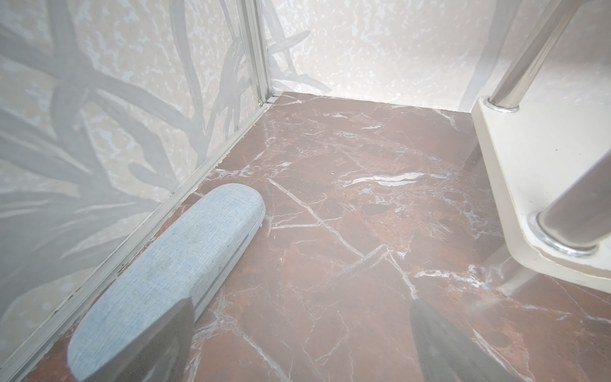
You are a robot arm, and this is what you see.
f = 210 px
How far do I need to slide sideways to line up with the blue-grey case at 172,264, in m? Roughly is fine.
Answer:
left by 0.09 metres
